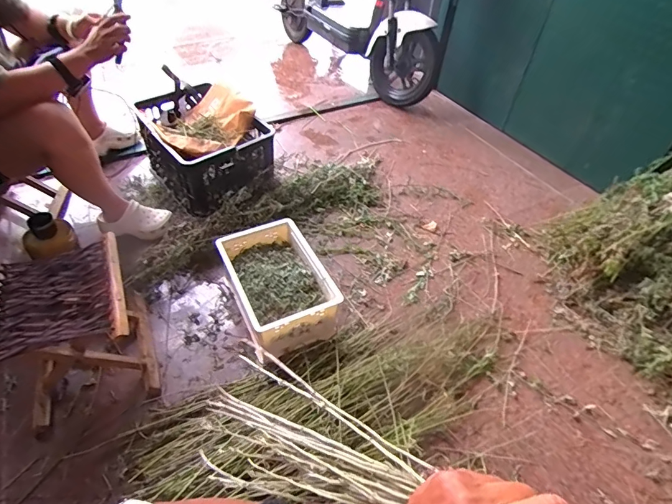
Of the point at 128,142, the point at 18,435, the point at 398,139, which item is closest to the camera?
the point at 18,435

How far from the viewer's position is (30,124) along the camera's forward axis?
1.059m

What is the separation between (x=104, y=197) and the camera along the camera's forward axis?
1.463 metres

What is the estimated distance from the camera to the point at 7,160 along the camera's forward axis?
1.152 metres

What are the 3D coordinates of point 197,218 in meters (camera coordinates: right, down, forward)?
(-0.485, -0.117, 1.419)

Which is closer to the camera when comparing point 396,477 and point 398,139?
point 396,477

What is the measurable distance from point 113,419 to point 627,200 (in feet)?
5.656

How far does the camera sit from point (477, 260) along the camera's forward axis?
148.5 cm

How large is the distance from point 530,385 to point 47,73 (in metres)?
1.507

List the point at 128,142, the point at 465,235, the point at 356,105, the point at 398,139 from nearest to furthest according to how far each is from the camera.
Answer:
the point at 465,235 < the point at 128,142 < the point at 398,139 < the point at 356,105

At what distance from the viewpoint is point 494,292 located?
137.7 cm

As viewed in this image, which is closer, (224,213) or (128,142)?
(224,213)

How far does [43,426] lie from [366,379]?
79.1cm

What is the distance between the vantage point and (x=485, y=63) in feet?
7.295

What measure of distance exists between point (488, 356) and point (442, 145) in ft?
3.959

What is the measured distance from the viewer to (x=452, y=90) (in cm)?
249.4

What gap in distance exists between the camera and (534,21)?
6.178 ft

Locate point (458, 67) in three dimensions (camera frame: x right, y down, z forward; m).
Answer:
(0.673, -1.023, 2.385)

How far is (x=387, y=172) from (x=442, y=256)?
1.706ft

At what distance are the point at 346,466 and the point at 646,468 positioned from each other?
3.472ft

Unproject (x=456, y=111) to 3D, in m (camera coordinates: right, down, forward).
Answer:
(0.658, -0.779, 2.376)

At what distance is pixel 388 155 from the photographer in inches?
77.21

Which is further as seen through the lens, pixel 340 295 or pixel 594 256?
pixel 594 256
